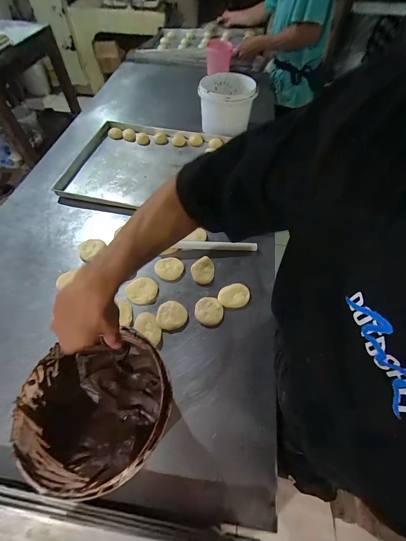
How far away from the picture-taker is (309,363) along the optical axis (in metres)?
0.456

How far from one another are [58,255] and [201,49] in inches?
55.07

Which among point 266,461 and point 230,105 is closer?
point 266,461

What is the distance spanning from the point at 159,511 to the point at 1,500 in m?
0.259

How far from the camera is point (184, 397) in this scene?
0.520 m

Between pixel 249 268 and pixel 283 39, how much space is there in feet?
3.858

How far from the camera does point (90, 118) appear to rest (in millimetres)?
1049

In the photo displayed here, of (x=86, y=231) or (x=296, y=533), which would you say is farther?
(x=296, y=533)

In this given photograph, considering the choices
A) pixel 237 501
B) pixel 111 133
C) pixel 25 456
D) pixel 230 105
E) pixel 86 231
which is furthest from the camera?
pixel 111 133

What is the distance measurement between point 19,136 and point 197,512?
2.447m

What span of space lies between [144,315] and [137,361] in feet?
0.522

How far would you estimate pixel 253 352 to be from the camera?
0.565 metres

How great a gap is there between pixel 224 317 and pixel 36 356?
0.446m

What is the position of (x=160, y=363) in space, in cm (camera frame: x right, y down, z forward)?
(-7.0, 15.2, 40.4)

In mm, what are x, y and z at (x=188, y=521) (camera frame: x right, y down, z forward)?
(-24, 422, 414)

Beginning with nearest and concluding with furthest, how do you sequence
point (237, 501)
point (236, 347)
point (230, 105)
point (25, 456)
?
point (25, 456) → point (237, 501) → point (236, 347) → point (230, 105)

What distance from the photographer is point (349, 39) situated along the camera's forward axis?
1883 millimetres

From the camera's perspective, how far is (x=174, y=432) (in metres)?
0.482

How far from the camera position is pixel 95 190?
858 millimetres

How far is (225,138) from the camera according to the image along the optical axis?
981 mm

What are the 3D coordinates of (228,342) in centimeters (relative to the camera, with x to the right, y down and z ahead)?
(6.0, 17.0, 58.4)

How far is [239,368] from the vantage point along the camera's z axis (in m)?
0.548

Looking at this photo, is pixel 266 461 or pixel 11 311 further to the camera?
pixel 11 311
